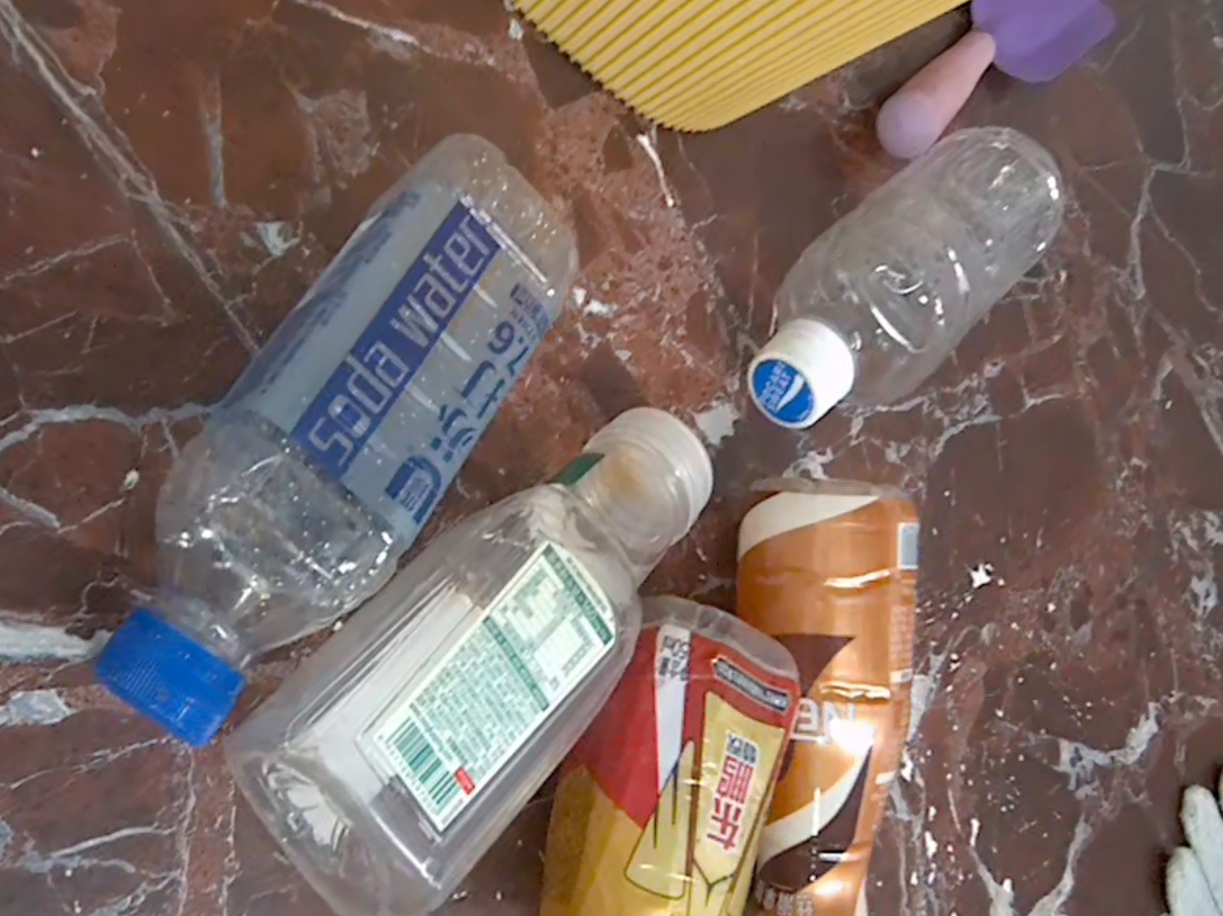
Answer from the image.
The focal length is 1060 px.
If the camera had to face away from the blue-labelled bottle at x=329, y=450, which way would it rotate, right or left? Right
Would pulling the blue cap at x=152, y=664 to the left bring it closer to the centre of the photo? No
